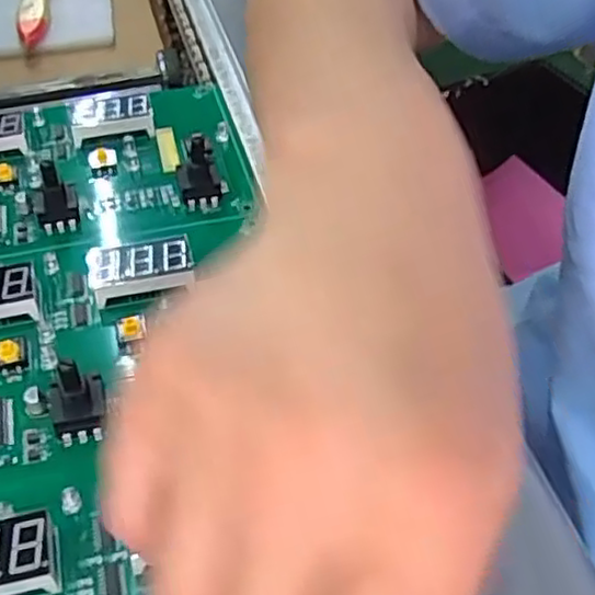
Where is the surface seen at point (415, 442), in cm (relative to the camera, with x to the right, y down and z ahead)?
(1.8, 2.3, 12.1)

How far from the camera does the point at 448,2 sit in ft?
0.897

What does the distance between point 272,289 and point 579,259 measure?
0.394ft

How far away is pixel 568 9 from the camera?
0.820 ft

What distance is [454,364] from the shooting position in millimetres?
133

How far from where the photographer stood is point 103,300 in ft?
0.867

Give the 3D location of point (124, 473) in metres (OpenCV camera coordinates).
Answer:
(-0.036, 0.036, 0.148)

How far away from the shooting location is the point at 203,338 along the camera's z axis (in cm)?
14.3

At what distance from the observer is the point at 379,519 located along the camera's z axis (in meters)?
0.120

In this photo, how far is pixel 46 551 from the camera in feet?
0.638

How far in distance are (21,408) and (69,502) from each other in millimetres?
41

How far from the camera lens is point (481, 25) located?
0.906ft

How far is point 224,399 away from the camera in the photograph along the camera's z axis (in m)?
0.134

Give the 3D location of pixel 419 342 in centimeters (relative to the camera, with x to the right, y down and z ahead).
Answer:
(2.1, 0.8, 13.7)
